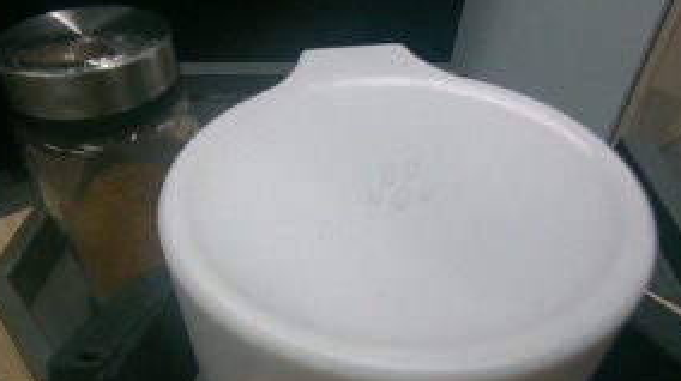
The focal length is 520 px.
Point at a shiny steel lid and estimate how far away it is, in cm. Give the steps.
Pixel: (85, 61)
Opposite edges: (1, 76), (171, 48)
Size in pixels = sqrt((171 - 1)^2 + (76 - 48)^2) = 172 px
Physical size ≈ 5.1 cm
Depth = focal length * physical size / size in pixels = 520 * 5.1 / 172 = 15.4 cm
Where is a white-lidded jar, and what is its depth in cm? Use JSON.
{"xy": [411, 228], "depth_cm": 7.6}
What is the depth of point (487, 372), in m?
0.060
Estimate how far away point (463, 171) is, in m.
0.083
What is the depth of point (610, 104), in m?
1.578
